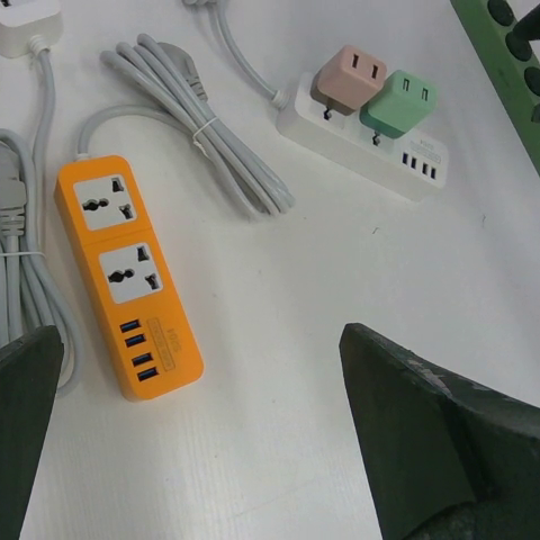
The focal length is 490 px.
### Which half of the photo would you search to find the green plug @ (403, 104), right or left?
Right.

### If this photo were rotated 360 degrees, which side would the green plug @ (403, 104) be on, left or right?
Right.

